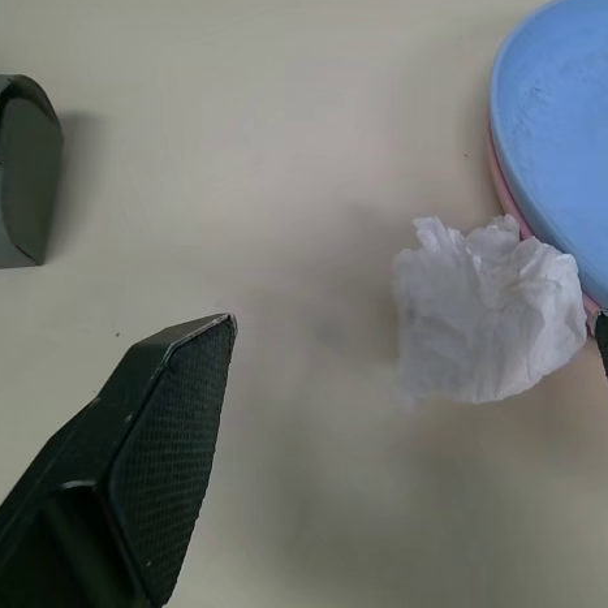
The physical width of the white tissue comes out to 48 mm.
